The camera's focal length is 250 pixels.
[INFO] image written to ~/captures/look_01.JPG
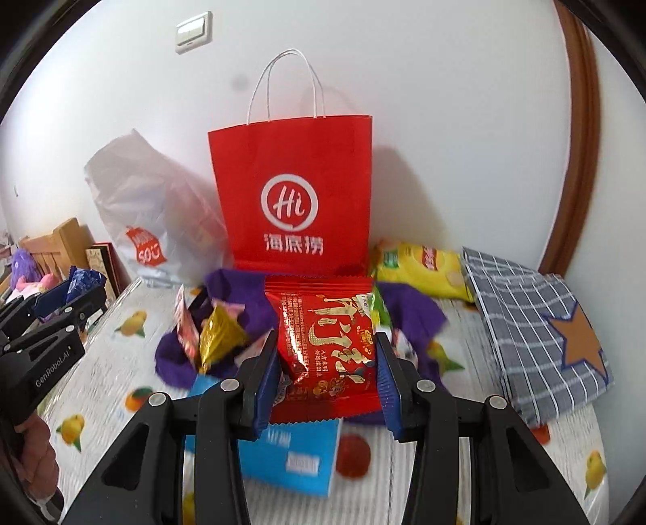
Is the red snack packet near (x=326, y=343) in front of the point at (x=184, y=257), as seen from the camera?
yes

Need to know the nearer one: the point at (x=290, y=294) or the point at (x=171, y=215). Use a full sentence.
Of the point at (x=290, y=294) and the point at (x=171, y=215), the one in front from the camera's view is the point at (x=290, y=294).

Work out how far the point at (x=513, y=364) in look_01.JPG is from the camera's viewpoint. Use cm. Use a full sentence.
From the lens, the point at (x=513, y=364) in look_01.JPG is about 23.4 centimeters away.

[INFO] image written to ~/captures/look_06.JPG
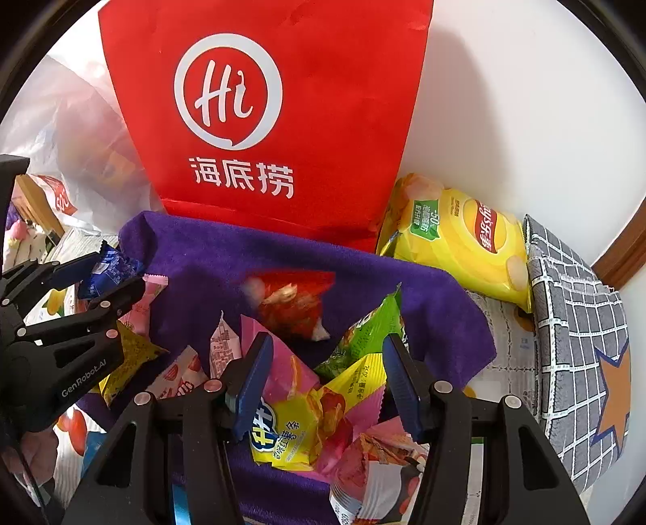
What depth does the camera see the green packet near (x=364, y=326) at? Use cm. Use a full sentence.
The green packet near (x=364, y=326) is at a depth of 15.3 centimeters.

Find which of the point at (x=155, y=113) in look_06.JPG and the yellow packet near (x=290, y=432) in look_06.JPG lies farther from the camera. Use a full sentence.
Comparing the point at (x=155, y=113) in look_06.JPG with the yellow packet near (x=290, y=432) in look_06.JPG, the object at greater depth is the point at (x=155, y=113) in look_06.JPG.

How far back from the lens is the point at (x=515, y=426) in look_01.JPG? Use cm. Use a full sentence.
The distance from the camera to the point at (x=515, y=426) in look_01.JPG is 4.9 centimeters.

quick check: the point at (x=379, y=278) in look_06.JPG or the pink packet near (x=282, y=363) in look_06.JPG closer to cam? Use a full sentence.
Comparing the point at (x=379, y=278) in look_06.JPG and the pink packet near (x=282, y=363) in look_06.JPG, the smaller distance from the camera belongs to the pink packet near (x=282, y=363) in look_06.JPG.

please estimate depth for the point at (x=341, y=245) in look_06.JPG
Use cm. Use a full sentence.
The point at (x=341, y=245) in look_06.JPG appears at a camera distance of 20.0 centimeters.

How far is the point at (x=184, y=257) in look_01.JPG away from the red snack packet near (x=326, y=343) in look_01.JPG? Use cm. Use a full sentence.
In the real scene, the point at (x=184, y=257) in look_01.JPG and the red snack packet near (x=326, y=343) in look_01.JPG are separated by 37.5 centimeters, point to point.

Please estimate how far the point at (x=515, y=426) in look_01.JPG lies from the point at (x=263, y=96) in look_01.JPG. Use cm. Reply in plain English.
Straight-line distance, the point at (x=515, y=426) in look_01.JPG to the point at (x=263, y=96) in look_01.JPG: 50.0 centimeters.

